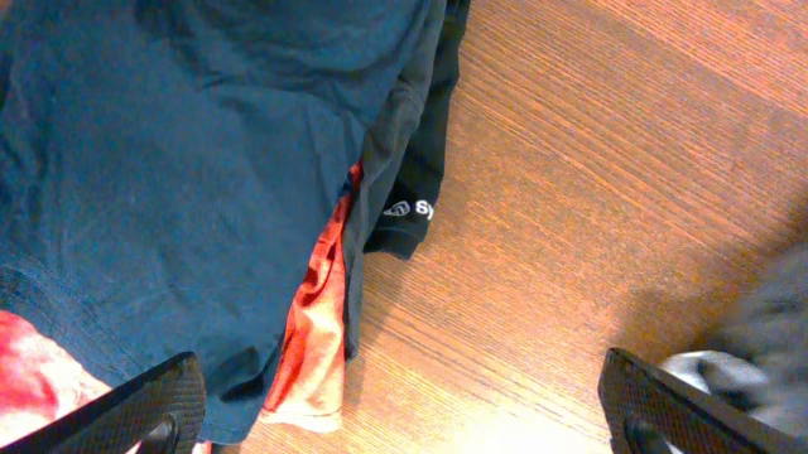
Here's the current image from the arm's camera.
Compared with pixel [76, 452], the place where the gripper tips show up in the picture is higher.
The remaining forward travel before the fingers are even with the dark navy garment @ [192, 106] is 16.1 cm.
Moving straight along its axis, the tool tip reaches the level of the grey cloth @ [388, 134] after 17.6 cm.
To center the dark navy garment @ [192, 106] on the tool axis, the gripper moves 11.7 cm left and 3.3 cm up.
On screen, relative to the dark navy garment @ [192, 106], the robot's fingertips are lower.
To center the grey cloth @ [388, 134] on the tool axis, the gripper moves 1.0 cm left and 1.4 cm up.
